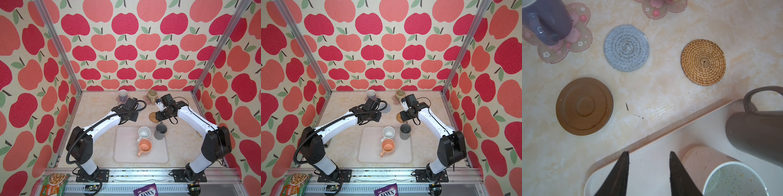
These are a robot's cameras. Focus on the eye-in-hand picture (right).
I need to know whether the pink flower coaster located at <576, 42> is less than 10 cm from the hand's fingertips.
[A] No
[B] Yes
[A]
